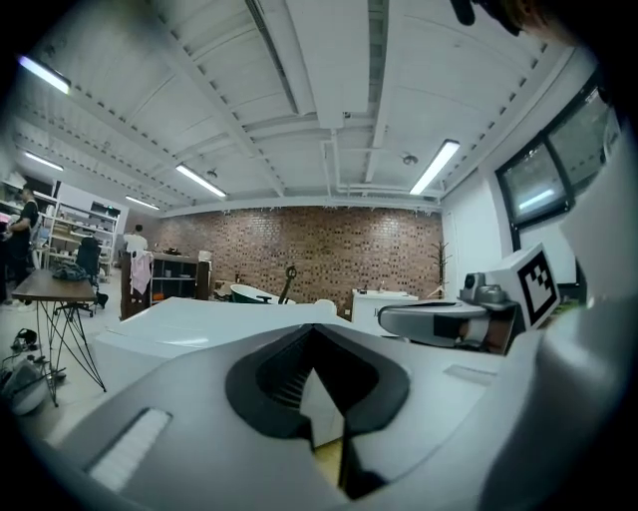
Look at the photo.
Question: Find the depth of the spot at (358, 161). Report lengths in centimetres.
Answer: It's 226.1 cm away.

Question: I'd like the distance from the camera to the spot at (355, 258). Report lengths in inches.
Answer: Its depth is about 113.7 in.

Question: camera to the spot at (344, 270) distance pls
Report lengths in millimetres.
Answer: Around 2891 mm.

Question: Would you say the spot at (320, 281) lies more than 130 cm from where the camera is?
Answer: yep

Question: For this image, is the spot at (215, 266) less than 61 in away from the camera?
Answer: nope

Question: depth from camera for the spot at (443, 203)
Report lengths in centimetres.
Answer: Around 258.5 cm.

